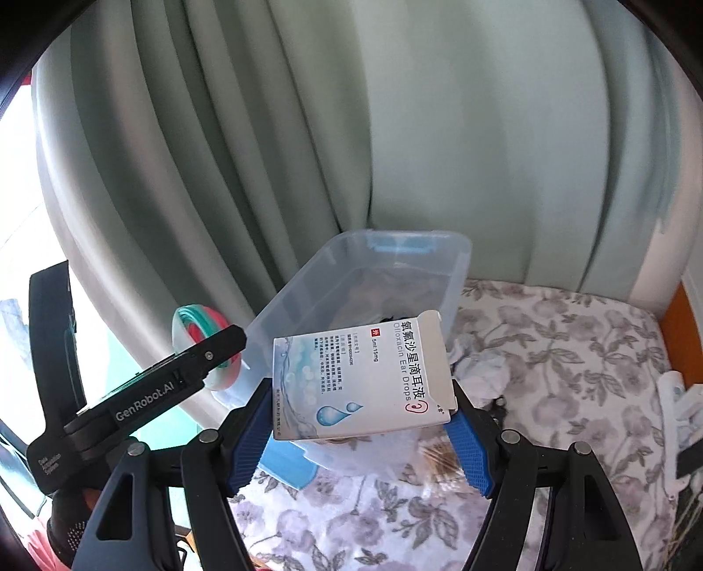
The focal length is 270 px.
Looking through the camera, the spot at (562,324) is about 35.1 centimeters away.
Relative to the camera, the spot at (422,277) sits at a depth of 38.9 centimeters.
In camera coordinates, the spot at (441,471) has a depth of 24.3 centimeters.
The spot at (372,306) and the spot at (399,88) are 37.3 centimeters apart.
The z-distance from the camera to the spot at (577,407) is 25.1 centimeters.
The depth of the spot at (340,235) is 40.7 centimeters.
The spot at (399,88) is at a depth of 24.4 centimeters.
